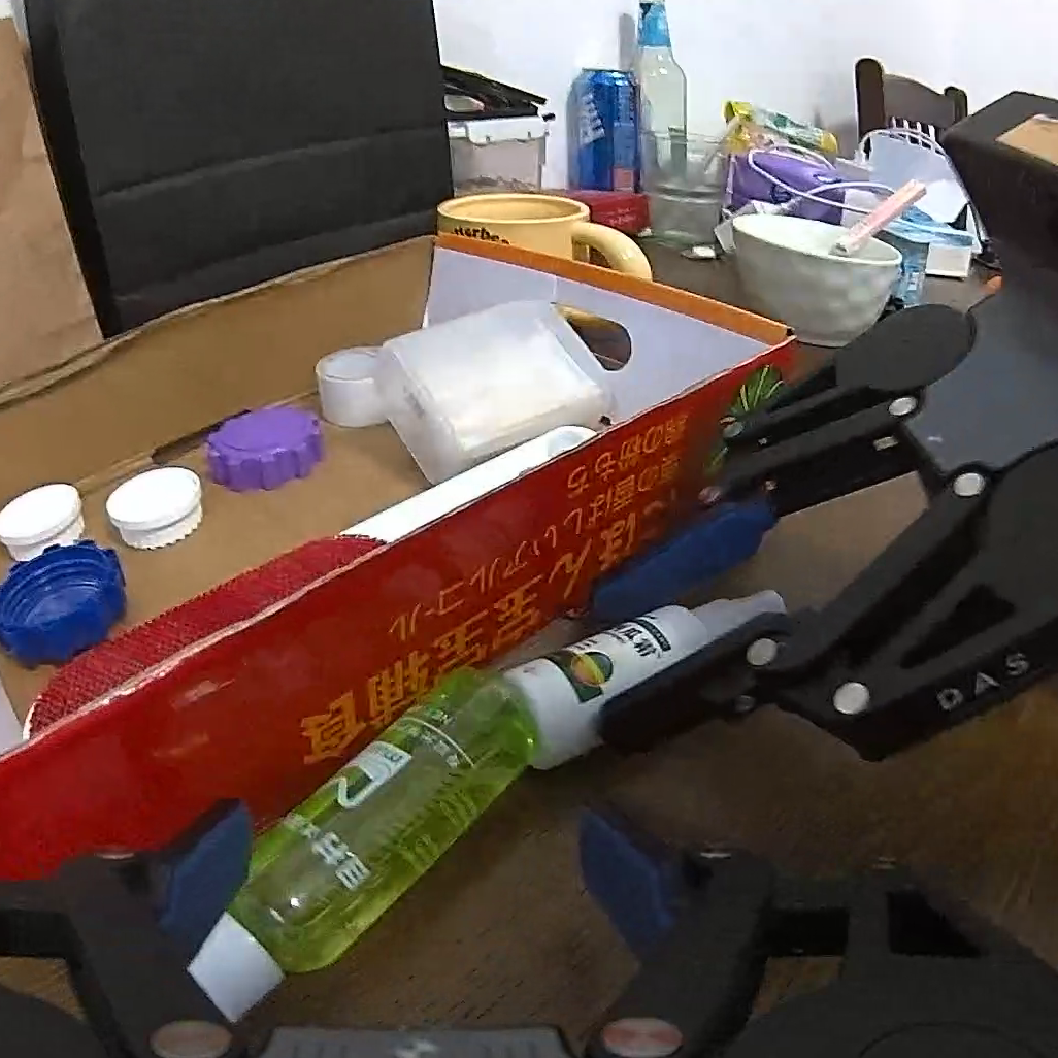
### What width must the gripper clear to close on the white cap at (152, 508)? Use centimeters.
3.7 cm

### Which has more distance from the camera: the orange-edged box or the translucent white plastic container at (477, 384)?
the translucent white plastic container

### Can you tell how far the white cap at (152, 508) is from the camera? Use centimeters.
28.9 cm

